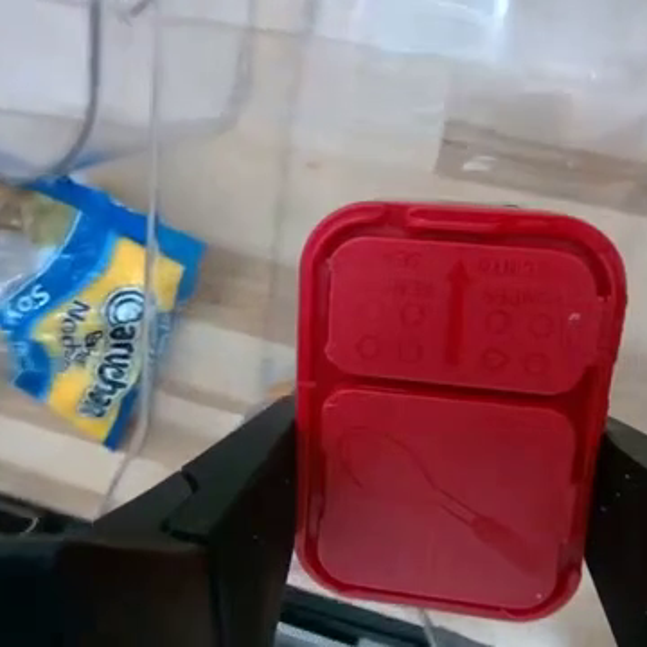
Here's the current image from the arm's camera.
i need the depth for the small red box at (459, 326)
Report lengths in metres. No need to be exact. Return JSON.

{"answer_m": 0.09}

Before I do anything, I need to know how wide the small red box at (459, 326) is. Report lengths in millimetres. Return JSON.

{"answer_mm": 47}

